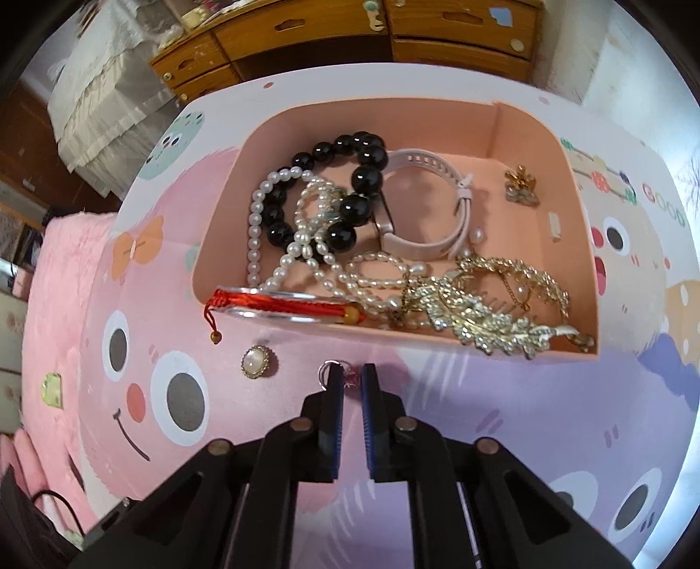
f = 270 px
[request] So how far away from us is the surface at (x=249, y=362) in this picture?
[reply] Approx. 141 mm.
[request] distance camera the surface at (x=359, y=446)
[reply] Approx. 121 mm.
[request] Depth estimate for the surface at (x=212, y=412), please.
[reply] Approx. 142 mm.
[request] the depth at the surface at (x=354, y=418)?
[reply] Approx. 125 mm.
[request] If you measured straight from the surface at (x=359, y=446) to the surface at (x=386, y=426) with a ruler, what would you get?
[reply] Approx. 54 mm.
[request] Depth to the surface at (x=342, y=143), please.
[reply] Approx. 145 mm.
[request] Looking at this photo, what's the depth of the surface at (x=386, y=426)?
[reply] Approx. 79 mm.
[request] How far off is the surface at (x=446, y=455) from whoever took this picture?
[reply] Approx. 63 mm.
